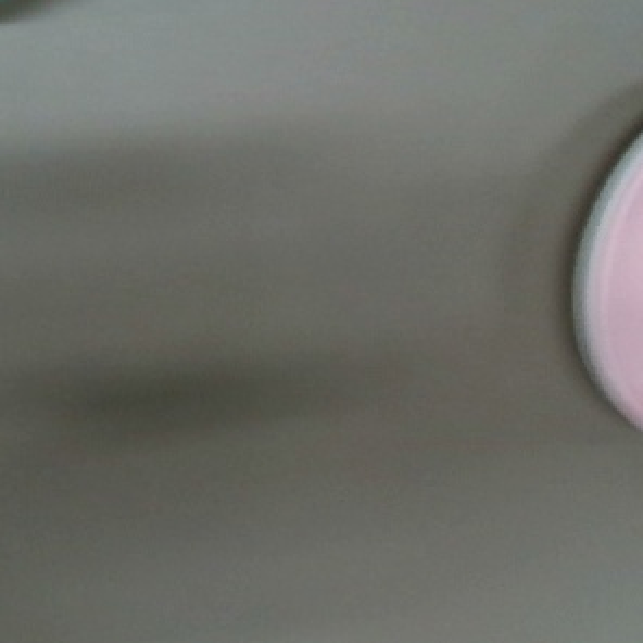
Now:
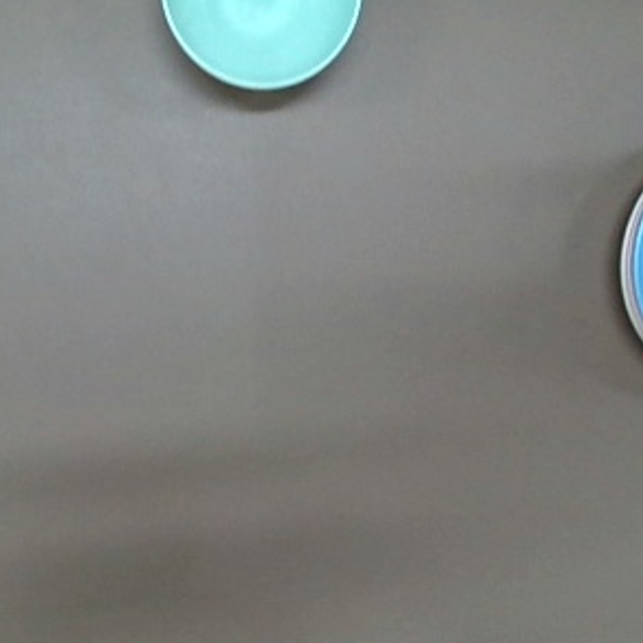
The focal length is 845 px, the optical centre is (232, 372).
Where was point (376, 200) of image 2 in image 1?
[202, 177]
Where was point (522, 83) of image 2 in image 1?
out of view
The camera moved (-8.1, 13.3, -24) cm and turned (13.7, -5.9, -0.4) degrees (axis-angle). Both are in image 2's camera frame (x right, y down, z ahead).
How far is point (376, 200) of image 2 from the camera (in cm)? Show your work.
Same point in image 1: (202, 177)
Lens distortion: small
Corrected for the turn = (202, 177) rotated by (-13.7, 5.9, 0.4) degrees = (290, 383)
Parallax in y = 383 - 200 = 183 px
Pixels from centre = 383 - 372 = 11 px
Depth = (focal length · move down - pixels from centre · move ahead) / parallax = (845 · 13.3 - 11 · (-24)) / 183 = (11238.5 - (-264)) / 183 = 11502.5 / 183 = 62.9 cm
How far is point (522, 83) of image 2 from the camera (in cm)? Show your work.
Same point in image 1: out of view, so can't triangulate
Estimated depth ≈ 62.6 cm
